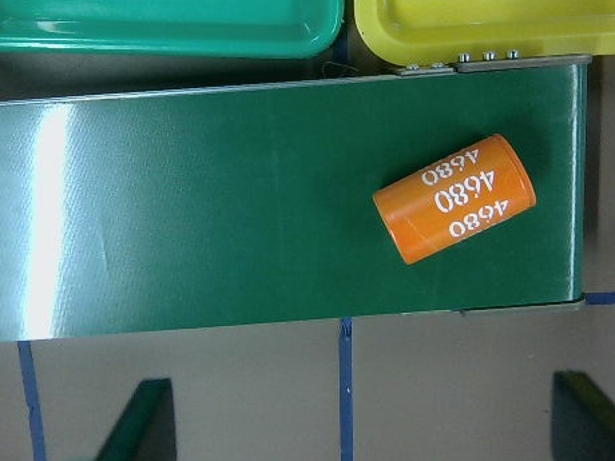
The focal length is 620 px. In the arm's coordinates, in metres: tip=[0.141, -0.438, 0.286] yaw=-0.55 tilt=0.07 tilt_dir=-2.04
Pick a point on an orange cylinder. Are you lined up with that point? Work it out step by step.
Orange cylinder: pixel (477, 186)
Spot straight below the gripper: (331, 201)
Error right in the picture ≈ 0.082 m
Error up in the picture ≈ 0.013 m
Picture right, in the arm's axes = (cos(yaw), sin(yaw)) = (cos(-0.55), sin(-0.55)) = (0.853, -0.523)
Picture up, in the arm's axes = (-sin(yaw), cos(yaw)) = (0.523, 0.853)
Move = error right × picture right + error up × picture up = 0.082 × (0.853, -0.523) + 0.013 × (0.523, 0.853) = (0.077, -0.032) m
Goal = tip + move = (0.141, -0.438) + (0.077, -0.032) = (0.218, -0.470) m
Length of the move = √(0.077² + (-0.032)²) = 0.083 m
Lined up (within 0.02 m)? 0.083 ≥ 0.02, so no
